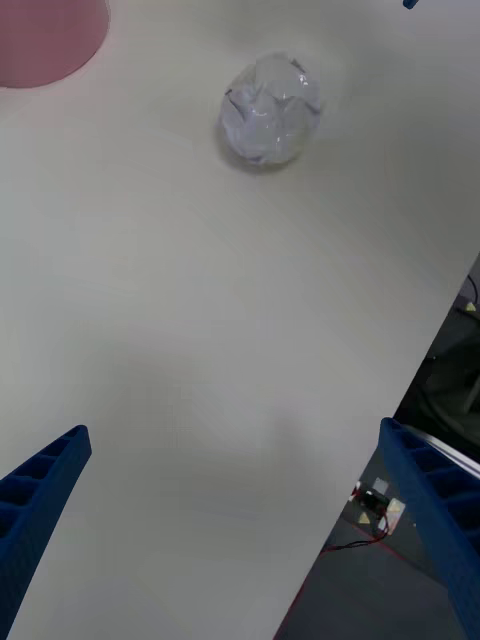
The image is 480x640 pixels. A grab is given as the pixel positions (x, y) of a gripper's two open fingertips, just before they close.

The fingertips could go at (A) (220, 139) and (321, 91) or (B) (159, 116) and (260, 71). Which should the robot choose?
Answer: A

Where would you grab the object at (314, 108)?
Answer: [[212, 114], [328, 115]]

